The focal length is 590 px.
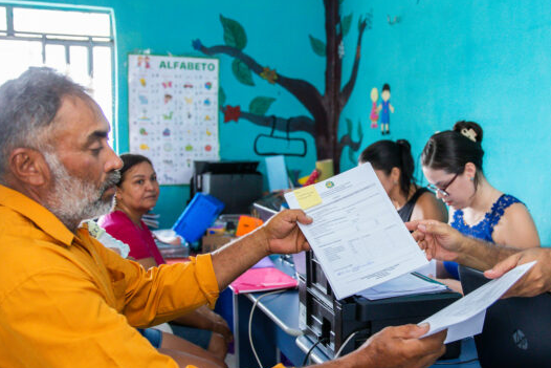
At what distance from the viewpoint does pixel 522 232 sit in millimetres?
2549

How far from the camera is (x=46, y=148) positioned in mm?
1316

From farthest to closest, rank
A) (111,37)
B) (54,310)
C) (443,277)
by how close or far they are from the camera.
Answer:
(111,37), (443,277), (54,310)

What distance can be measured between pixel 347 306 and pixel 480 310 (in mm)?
553

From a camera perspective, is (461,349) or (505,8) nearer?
(461,349)

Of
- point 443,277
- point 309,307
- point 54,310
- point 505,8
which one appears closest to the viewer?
point 54,310

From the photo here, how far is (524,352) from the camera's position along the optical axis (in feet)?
4.22

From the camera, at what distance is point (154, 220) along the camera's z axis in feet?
16.7

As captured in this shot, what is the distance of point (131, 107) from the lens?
17.6 ft

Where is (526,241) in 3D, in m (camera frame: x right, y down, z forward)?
(1.13, 0.26, 2.53)

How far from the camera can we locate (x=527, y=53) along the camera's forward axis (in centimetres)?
308

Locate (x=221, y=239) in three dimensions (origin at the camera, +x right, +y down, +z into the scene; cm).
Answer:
(-35, 37, 388)

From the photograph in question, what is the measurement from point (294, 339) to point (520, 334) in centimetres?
84

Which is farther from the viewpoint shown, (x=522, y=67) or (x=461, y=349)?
(x=522, y=67)

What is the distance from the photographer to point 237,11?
5.57m

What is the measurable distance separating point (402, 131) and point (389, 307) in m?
3.09

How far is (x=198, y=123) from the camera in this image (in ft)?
18.2

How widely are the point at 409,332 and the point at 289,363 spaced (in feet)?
4.53

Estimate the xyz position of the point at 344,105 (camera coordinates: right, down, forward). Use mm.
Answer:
(649, -731, 5547)

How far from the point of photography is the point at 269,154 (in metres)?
5.73

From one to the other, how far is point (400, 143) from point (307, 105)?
2.45 metres

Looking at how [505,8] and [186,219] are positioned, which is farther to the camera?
[186,219]

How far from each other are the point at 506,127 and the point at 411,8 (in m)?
1.43
